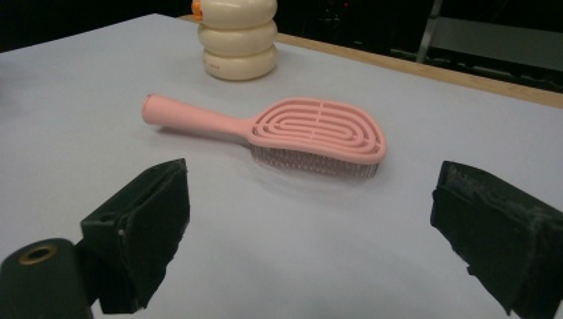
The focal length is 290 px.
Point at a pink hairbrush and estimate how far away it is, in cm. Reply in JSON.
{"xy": [311, 134], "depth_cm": 23.4}
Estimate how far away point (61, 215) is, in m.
0.213
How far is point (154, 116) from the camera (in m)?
0.271
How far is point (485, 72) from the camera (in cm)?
177.7
